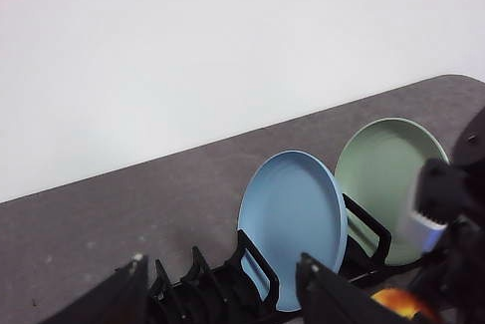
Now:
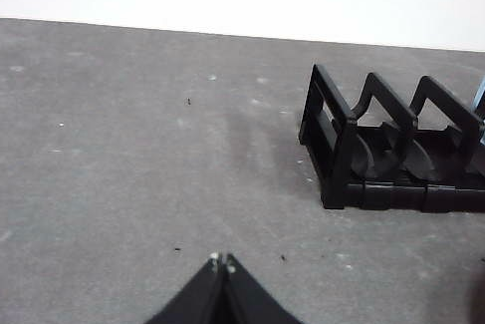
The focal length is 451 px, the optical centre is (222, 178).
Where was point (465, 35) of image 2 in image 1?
[242, 123]
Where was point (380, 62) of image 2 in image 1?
[183, 177]
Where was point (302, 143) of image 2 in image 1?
hidden
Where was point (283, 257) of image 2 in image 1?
out of view
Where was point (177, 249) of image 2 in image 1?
out of view
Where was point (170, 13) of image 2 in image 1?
out of view
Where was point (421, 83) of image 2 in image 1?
[194, 249]
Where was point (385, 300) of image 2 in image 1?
out of view
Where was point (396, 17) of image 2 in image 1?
[186, 129]
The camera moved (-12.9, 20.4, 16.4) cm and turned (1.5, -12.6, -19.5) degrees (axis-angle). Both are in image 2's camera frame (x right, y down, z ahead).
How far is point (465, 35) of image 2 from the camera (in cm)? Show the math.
Same point in image 1: (242, 123)
Lens distortion: small
With the camera's turn undone = (242, 123) rotated by (-1.5, 12.6, 19.5) degrees = (358, 160)
Disparity in y = 160 - 35 = 125 px
Pixels from centre = 160 - 178 = -18 px
Depth = (focal length · move down - pixels from centre · move ahead) / disparity = (451 · 20.4 - (-18) · 16.4) / 125 = (9200.4 - (-295.2)) / 125 = 9495.6 / 125 = 76.0 cm
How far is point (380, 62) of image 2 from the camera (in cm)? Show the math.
Same point in image 1: (183, 177)
Lens distortion: small
With the camera's turn undone = (183, 177) rotated by (-1.5, 12.6, 19.5) degrees = (281, 192)
Disparity in y = 192 - 62 = 130 px
Pixels from centre = 192 - 178 = 14 px
Depth = (focal length · move down - pixels from centre · move ahead) / disparity = (451 · 20.4 - 14 · 16.4) / 130 = (9200.4 - 229.6) / 130 = 8970.8 / 130 = 69.0 cm
